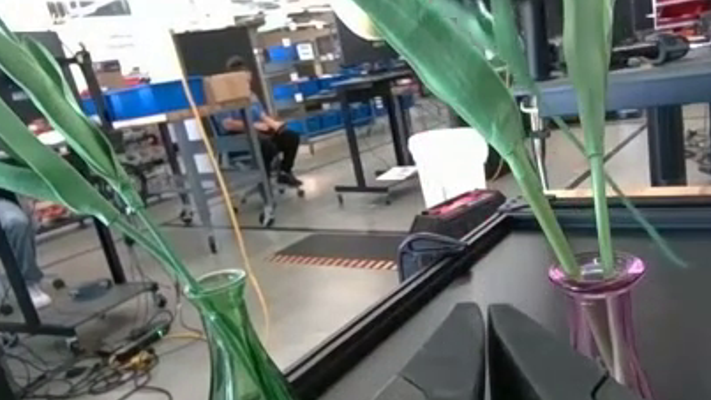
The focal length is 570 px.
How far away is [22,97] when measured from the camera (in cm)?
275.9

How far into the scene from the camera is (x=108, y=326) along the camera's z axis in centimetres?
306.0

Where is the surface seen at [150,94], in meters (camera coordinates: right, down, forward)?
(-1.251, -0.652, 3.787)

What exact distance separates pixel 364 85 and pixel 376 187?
0.761 meters

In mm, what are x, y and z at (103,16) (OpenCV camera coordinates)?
(-2261, -1660, 5616)

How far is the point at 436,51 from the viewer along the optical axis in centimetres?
17.3

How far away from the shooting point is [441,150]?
10.321 ft

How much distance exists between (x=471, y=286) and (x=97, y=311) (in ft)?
9.262

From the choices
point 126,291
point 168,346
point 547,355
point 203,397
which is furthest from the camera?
point 126,291

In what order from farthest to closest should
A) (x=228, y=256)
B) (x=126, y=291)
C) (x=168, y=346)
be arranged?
1. (x=228, y=256)
2. (x=126, y=291)
3. (x=168, y=346)

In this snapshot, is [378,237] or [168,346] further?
[378,237]

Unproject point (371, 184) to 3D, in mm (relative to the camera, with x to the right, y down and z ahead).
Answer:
(140, -121, 4551)

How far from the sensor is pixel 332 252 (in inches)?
133.54

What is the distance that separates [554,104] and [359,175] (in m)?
3.501

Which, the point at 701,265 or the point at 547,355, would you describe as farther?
the point at 701,265

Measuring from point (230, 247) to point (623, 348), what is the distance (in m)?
3.851

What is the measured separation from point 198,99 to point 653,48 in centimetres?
320.3

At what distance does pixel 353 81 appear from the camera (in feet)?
13.820

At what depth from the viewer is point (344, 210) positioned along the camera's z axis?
168.31 inches

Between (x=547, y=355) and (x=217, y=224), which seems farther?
(x=217, y=224)

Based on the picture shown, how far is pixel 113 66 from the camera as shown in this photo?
568.7 cm

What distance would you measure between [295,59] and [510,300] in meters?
5.284

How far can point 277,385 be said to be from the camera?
0.350m
